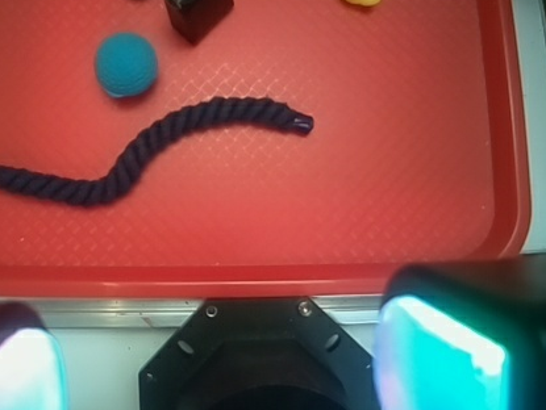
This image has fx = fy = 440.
From the viewpoint of this shot, is the red tray at (x=416, y=117) under 0.4 meters away? (Y/N)
Answer:
Y.
What's the straight distance from the red tray at (x=416, y=117) over to the surface at (x=300, y=201)? (Unit: meters)
Answer:
0.101 meters or so.
What is the depth value of the surface at (x=263, y=273)? (Unit: meters)
Answer:
It's 0.287 meters away.
